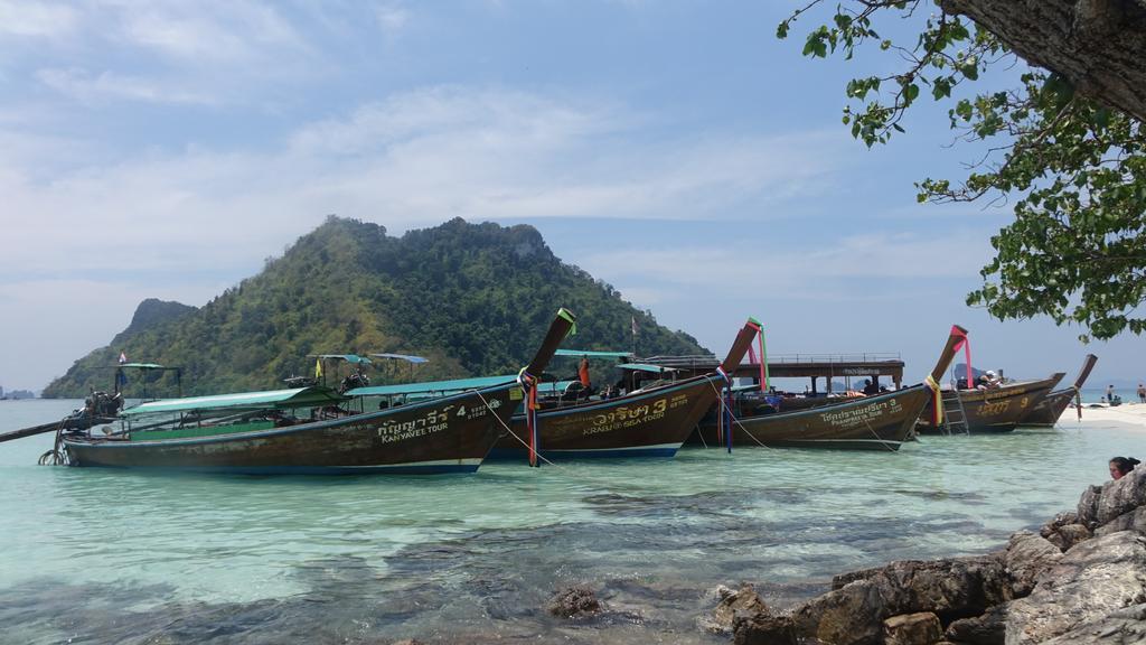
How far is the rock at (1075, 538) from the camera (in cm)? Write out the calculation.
Endpoints: (1059, 545), (1089, 529)
Real size ≈ 27.4 cm
Size in pixels = √((1089 - 1059)² + (545 - 529)²) = 34 px
Focal length ≈ 730 px
Depth = focal length · real size / size in pixels = 730 · 27.4 / 34 = 588.3 cm
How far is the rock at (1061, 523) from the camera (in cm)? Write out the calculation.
Endpoints: (1039, 532), (1077, 514)
Real size ≈ 38.3 cm
Size in pixels = √((1077 - 1039)² + (532 - 514)²) = 42 px
Depth = focal length · real size / size in pixels = 730 · 38.3 / 42 = 665.7 cm
